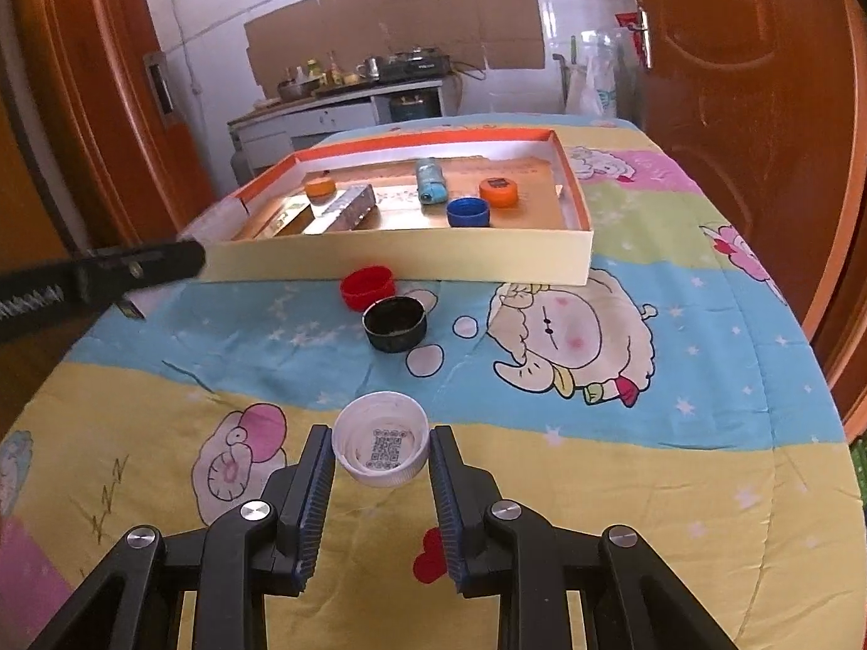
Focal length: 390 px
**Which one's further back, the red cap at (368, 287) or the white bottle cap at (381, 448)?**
the red cap

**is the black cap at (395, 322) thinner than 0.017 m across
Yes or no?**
no

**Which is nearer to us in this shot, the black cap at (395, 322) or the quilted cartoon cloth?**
the quilted cartoon cloth

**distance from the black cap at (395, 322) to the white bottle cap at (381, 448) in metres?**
around 0.080 m

